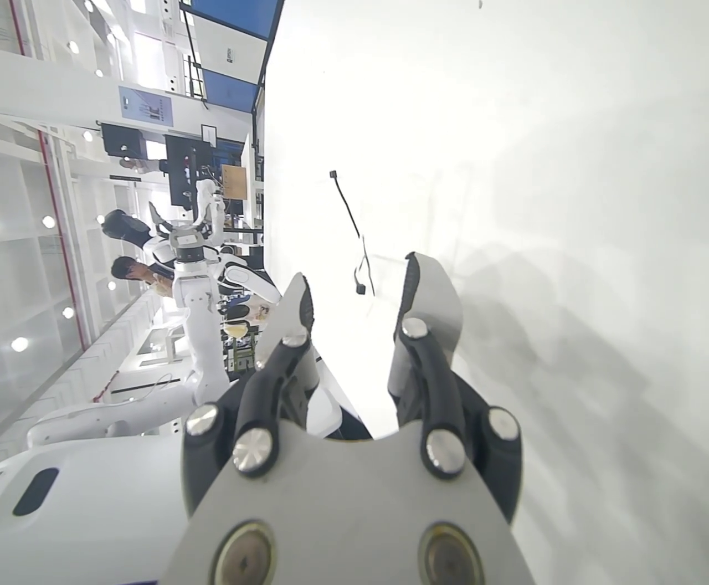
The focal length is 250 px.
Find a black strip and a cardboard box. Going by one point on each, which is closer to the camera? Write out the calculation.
Black strip: at (117, 390), depth ≈ 368.1 cm
Cardboard box: at (232, 175), depth ≈ 172.8 cm
Comparison: 172.8 < 368.1
Answer: cardboard box
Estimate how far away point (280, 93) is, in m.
0.508
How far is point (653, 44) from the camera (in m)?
0.066
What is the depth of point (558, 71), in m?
0.086
